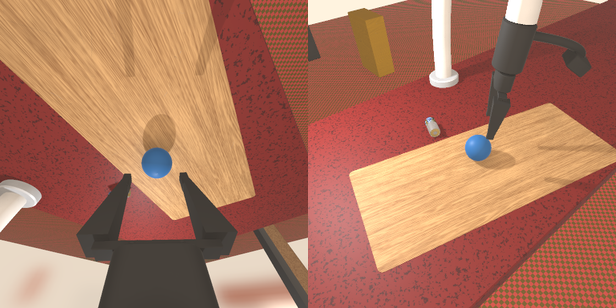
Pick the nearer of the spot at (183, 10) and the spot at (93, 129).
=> the spot at (183, 10)
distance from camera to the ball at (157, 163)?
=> 207 mm
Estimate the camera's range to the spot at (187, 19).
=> 146 mm
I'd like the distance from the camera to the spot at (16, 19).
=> 145 mm
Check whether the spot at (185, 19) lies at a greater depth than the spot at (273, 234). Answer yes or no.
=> no
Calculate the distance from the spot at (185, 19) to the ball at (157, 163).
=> 182 mm
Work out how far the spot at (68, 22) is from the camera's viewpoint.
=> 146 mm
